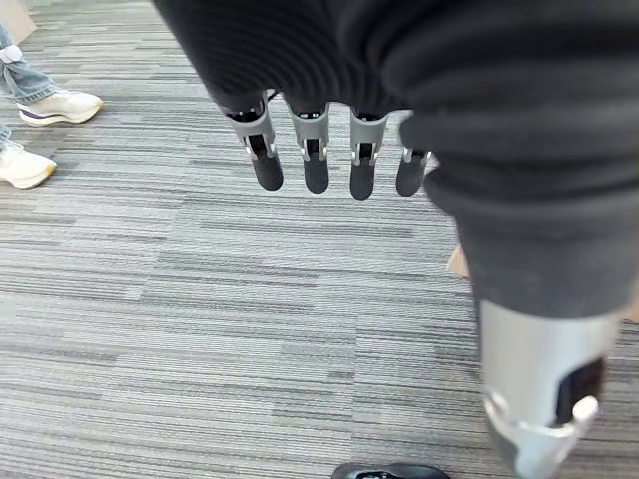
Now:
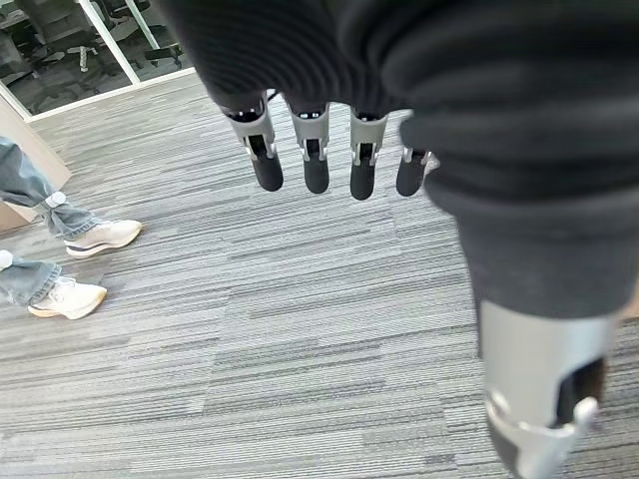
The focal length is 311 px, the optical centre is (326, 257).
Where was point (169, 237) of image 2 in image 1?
[131, 123]
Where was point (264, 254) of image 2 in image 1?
[227, 166]
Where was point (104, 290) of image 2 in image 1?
[53, 164]
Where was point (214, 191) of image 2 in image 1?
[189, 84]
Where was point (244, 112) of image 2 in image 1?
on the gripper
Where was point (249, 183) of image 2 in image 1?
hidden
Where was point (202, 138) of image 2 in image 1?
hidden
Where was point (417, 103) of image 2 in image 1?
on the gripper
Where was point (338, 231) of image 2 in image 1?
hidden
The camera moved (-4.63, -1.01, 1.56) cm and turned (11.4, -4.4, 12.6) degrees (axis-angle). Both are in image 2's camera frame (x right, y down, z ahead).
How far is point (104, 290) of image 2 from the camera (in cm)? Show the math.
In image 1: (53, 164)
Lens distortion: small
Corrected for the turn = (53, 164) rotated by (-11.4, 4.4, -12.6) degrees = (91, 285)
Parallax in x = 91 - 104 = -13 px
Pixels from centre = 91 - 326 = -235 px
Depth = (focal length * move right - pixels from centre * move ahead) / parallax = (311 * (-4.63) - (-235) * 1.56) / (-13) = (-1439.93 - (-366.6)) / (-13) = -1073.33 / (-13) = 82.6 cm
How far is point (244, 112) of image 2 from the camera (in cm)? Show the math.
In image 1: it moves with the camera, so can't triangulate
Estimated depth: about 10.3 cm
